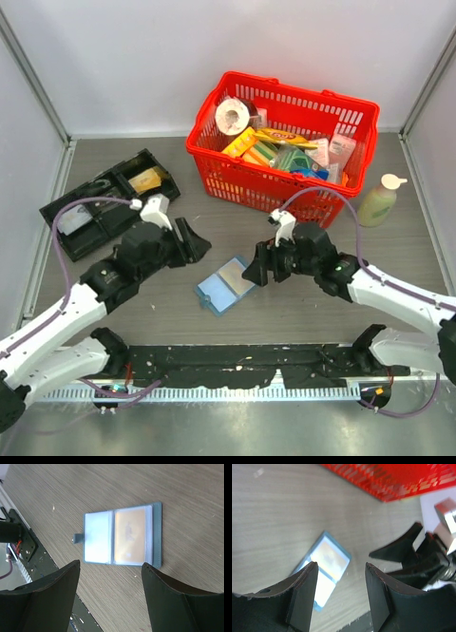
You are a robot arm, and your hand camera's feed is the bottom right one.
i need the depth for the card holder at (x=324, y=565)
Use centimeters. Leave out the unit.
32.1
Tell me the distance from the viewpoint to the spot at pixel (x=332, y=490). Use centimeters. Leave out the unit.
36.0
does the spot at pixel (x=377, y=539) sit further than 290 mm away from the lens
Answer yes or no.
yes
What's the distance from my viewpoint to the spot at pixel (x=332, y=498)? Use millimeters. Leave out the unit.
357
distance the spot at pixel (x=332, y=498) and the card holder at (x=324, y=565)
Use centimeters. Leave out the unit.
17.6
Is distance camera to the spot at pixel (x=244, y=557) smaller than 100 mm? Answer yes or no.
no
